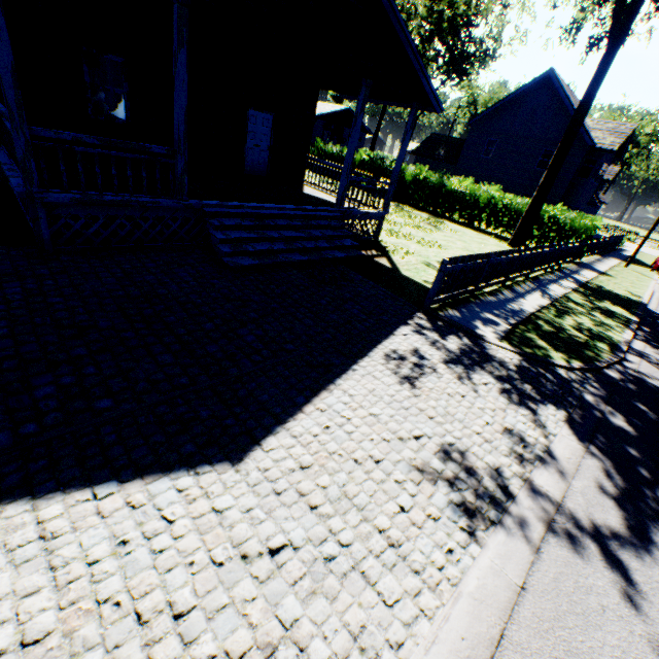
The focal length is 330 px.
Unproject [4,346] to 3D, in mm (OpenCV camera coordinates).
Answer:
(-3888, 203, 3943)

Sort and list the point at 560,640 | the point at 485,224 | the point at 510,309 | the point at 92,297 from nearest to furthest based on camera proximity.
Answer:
the point at 560,640, the point at 92,297, the point at 510,309, the point at 485,224

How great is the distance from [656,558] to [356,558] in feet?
10.6

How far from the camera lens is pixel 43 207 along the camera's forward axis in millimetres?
5754

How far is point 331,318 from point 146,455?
3.94m

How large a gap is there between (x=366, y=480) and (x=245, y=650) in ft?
5.35

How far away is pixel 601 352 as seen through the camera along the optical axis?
25.1 ft

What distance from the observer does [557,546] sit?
3.27m

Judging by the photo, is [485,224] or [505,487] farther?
[485,224]

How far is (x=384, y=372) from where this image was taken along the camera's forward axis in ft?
16.9

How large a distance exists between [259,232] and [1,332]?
533cm

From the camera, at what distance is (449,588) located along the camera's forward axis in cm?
271

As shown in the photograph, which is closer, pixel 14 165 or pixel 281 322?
pixel 281 322

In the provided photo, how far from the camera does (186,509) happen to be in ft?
9.11

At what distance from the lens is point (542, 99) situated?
27.2m

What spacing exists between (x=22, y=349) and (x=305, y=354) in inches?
139

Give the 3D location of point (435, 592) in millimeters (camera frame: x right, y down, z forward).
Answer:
(850, 2119, 2654)

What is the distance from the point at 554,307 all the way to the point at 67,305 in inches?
463

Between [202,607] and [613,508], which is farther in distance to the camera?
[613,508]

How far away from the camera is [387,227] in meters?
15.4

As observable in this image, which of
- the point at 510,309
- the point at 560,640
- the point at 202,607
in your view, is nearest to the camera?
the point at 202,607

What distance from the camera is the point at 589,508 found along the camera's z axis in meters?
3.76

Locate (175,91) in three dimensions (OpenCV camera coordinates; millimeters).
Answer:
(-2929, -4536, 6270)
